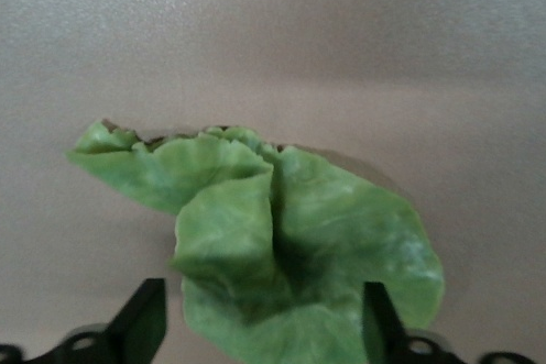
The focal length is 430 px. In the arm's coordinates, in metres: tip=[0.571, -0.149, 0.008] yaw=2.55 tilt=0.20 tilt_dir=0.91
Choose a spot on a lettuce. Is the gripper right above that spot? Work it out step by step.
Lettuce: pixel (277, 260)
Spot straight below the gripper: (263, 309)
Error right in the picture ≈ 0.006 m
Error up in the picture ≈ 0.022 m
Picture right, in the arm's axes = (cos(yaw), sin(yaw)) = (cos(2.55), sin(2.55)) = (-0.830, 0.558)
Picture up, in the arm's axes = (-sin(yaw), cos(yaw)) = (-0.558, -0.830)
Move = error right × picture right + error up × picture up = 0.006 × (-0.830, 0.558) + 0.022 × (-0.558, -0.830) = (-0.017, -0.015) m
Goal = tip + move = (0.571, -0.149) + (-0.017, -0.015) = (0.554, -0.164) m
Length of the move = √((-0.017)² + (-0.015)²) = 0.023 m
Lined up (within 0.02 m)? 0.023 ≥ 0.02, so no
